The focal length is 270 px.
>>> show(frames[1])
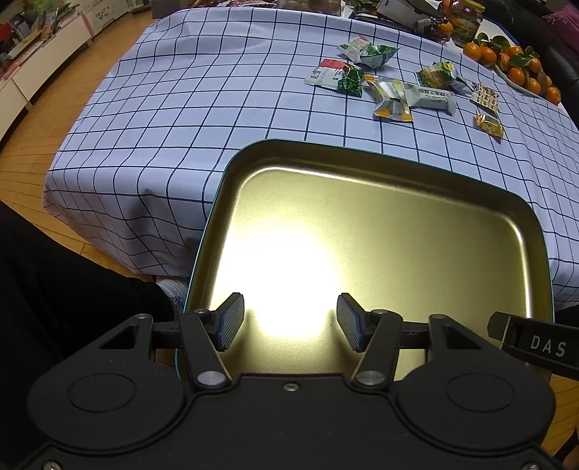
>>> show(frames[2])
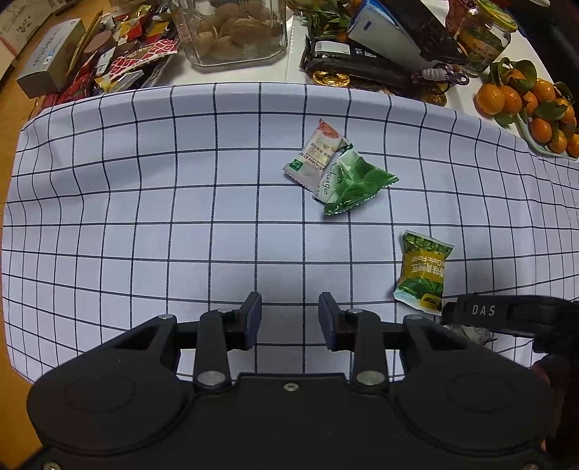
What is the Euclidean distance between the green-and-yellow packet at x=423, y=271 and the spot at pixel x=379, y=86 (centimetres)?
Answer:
Approximately 19.6 centimeters.
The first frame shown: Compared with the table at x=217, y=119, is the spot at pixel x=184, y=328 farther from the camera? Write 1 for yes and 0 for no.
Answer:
0
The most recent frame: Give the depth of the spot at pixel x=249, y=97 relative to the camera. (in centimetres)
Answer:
About 20.9 centimeters from the camera.
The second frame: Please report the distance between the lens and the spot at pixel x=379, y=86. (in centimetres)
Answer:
Roughly 24.8 centimeters.
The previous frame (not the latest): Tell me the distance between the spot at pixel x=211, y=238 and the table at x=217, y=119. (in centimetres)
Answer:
Roughly 16.6 centimeters in a straight line.
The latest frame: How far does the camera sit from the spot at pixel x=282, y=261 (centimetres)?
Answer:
The camera is 22.4 centimeters from the spot at pixel x=282, y=261.
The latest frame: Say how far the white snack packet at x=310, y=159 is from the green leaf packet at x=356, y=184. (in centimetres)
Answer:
My estimate is 4.4 centimeters.
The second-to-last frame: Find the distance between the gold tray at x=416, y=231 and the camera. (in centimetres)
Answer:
About 20.9 centimeters from the camera.
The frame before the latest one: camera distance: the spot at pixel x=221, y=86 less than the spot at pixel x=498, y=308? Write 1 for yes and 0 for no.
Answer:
0
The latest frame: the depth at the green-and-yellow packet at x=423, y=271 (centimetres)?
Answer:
20.1 centimeters.
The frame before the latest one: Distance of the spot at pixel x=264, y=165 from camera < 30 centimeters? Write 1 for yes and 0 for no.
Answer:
1
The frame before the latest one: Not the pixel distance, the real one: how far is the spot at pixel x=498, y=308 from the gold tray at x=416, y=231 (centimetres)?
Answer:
The distance is about 10.8 centimeters.
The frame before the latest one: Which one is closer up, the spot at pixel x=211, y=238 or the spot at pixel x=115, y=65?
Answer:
Closer: the spot at pixel x=211, y=238
